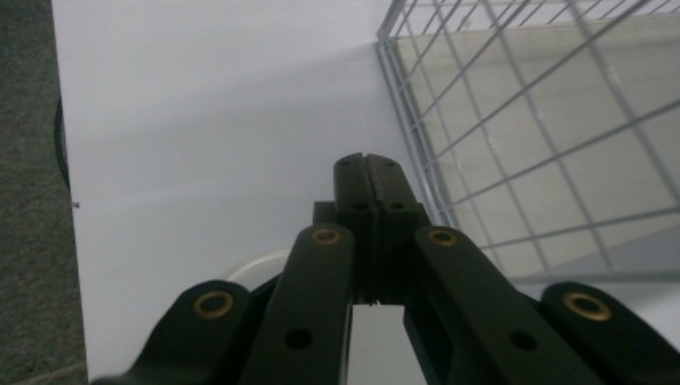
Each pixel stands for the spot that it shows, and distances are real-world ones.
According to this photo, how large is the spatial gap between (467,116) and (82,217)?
0.699 ft

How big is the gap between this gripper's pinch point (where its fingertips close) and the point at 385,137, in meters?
0.104

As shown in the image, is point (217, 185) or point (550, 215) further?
point (550, 215)

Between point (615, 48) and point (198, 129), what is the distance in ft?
0.960

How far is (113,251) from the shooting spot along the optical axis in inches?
6.18

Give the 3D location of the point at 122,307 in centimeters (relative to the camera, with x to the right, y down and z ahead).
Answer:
(-9.6, 5.0, 15.2)

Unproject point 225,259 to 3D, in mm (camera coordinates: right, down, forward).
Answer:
(-55, 32, 167)

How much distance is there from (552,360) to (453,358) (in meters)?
0.017

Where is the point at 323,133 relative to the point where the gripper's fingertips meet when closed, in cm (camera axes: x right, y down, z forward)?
(-1.4, -2.8, 8.8)

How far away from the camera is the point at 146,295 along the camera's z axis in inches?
6.12

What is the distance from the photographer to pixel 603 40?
9.89 inches

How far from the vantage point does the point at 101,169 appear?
0.540 feet

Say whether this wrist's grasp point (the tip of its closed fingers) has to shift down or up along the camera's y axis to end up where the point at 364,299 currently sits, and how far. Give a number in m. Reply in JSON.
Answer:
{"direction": "down", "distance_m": 0.032}

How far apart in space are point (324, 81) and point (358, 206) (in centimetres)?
13.5

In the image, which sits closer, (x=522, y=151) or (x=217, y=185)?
(x=217, y=185)

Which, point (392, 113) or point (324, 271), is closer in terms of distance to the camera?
point (324, 271)

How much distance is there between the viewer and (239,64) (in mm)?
194

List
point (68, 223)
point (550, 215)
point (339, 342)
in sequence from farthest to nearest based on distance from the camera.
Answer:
point (68, 223) → point (550, 215) → point (339, 342)

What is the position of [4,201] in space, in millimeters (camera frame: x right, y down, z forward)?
(-706, 18, 726)

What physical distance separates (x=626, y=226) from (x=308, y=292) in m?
0.251

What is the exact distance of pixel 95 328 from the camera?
14.8 cm

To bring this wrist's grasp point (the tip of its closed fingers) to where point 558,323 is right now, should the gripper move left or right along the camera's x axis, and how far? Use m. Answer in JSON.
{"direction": "right", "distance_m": 0.032}

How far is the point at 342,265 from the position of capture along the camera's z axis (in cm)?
6.9

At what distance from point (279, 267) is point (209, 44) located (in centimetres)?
12.9

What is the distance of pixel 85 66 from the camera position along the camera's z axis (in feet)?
0.571

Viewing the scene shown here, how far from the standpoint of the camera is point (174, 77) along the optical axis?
18.3 centimetres

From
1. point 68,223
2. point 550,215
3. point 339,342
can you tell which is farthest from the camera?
point 68,223
